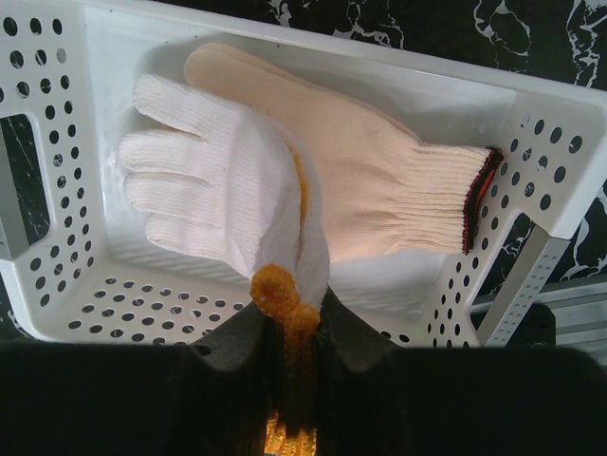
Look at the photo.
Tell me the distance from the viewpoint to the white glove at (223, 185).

roughly 224 mm

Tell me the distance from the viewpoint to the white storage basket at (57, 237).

roughly 241 mm

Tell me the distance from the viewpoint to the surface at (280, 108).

roughly 218 mm

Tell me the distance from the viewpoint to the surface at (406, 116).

roughly 235 mm

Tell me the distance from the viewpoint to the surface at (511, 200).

roughly 213 mm

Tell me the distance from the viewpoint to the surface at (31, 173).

roughly 219 mm

